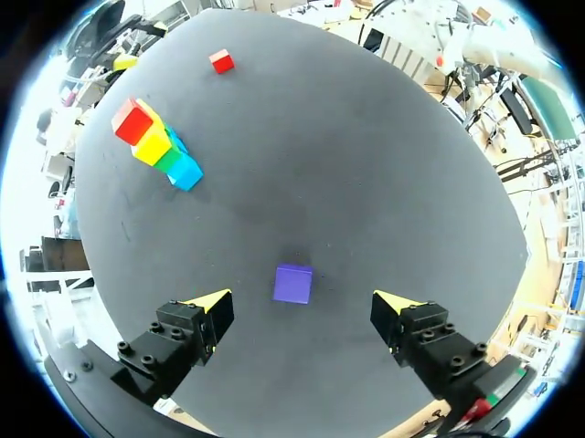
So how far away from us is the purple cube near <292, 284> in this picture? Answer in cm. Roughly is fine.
16
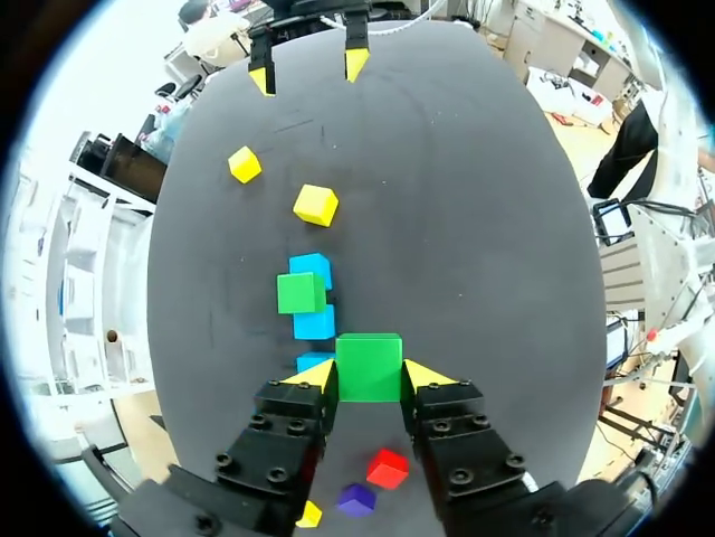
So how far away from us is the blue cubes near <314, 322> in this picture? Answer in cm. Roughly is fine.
19
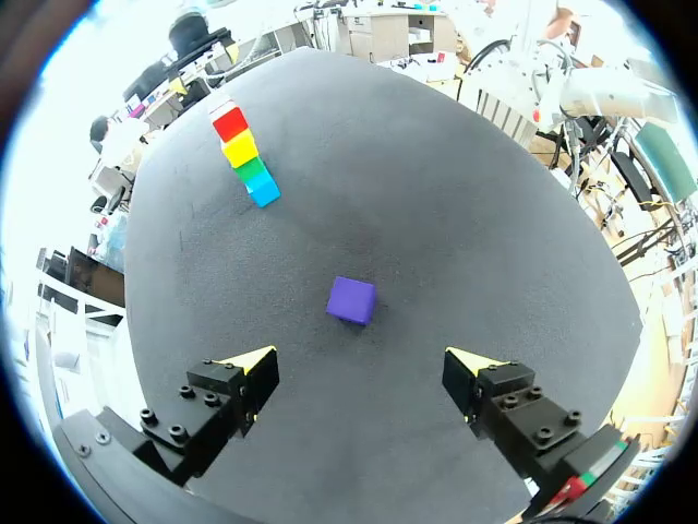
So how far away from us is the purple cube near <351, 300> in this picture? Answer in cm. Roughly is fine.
17
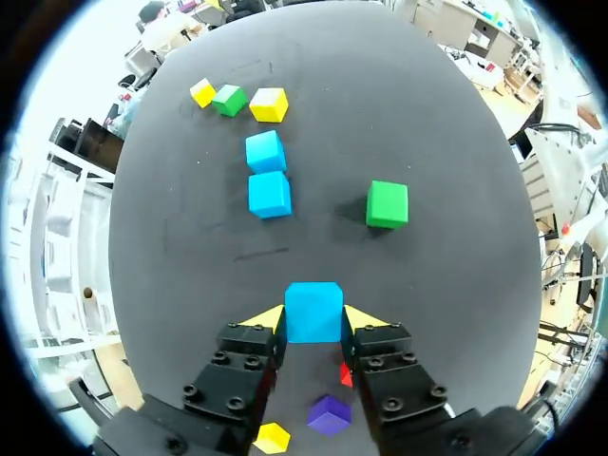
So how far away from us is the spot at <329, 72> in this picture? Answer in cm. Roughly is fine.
21
